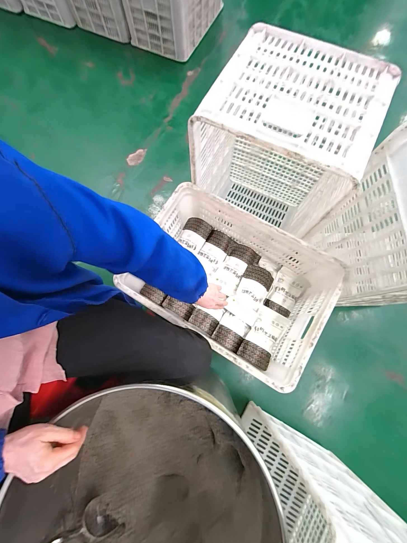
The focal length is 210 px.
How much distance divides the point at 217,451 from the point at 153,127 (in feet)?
5.164

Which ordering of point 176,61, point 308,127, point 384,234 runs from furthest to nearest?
point 176,61 > point 384,234 > point 308,127

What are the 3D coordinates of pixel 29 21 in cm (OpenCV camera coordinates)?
(-117.9, -168.2, 147.7)

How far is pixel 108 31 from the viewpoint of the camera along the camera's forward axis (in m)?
1.451

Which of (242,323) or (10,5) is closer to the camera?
(242,323)

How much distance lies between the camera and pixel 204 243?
0.864 meters

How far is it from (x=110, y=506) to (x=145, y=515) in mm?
100

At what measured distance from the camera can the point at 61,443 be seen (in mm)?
359

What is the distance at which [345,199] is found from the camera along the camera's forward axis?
20.09 inches

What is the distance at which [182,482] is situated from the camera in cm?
54.1

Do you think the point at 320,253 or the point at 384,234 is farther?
the point at 320,253

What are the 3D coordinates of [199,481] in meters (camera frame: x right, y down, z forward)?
(-0.011, 0.570, 0.528)

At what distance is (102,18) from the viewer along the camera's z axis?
1.395m

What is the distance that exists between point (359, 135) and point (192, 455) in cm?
91.8

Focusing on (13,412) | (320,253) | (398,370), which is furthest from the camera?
(398,370)

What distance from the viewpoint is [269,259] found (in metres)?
0.853

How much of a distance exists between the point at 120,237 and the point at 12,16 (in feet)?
7.906

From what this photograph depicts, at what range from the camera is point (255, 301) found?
2.576 feet

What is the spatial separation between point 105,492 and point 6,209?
78.1cm

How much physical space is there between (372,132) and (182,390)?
697 mm

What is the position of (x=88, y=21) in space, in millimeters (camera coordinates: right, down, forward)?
(-758, -1624, 1438)

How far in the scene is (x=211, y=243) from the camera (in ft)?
2.803

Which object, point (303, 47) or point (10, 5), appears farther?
point (10, 5)
